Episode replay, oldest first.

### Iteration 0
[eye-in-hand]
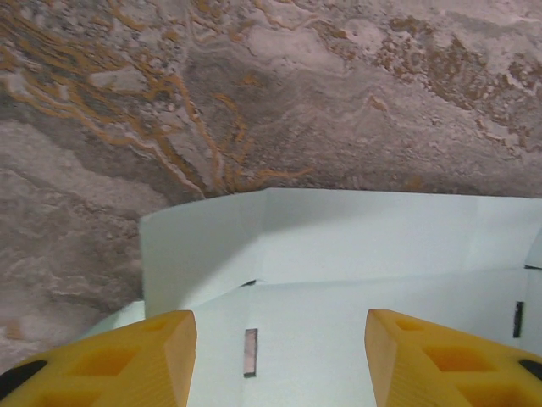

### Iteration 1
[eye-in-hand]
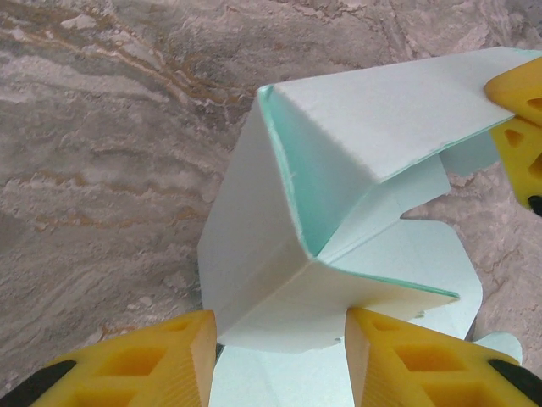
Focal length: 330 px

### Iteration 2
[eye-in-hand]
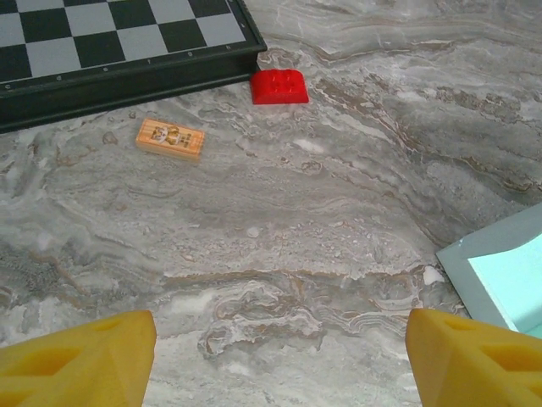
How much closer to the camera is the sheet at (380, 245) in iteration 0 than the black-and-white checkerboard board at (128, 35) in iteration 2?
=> 181 millimetres.
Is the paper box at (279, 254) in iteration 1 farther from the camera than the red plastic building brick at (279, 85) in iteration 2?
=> No.

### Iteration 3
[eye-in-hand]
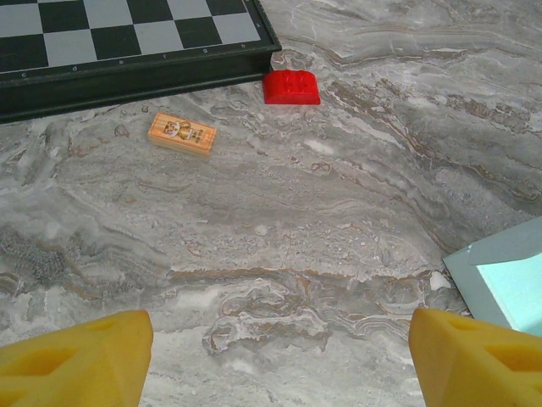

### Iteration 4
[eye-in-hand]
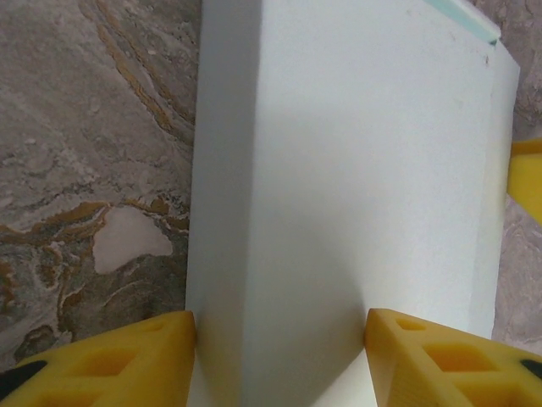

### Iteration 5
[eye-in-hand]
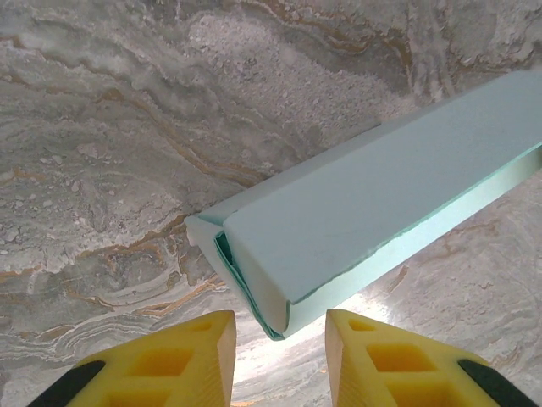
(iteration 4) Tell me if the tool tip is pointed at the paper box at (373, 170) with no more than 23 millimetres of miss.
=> No.
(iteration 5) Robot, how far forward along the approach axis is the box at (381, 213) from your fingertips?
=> 16 millimetres.
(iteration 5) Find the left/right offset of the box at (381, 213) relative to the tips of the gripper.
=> 29 millimetres right.
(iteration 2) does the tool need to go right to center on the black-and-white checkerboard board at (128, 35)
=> No.
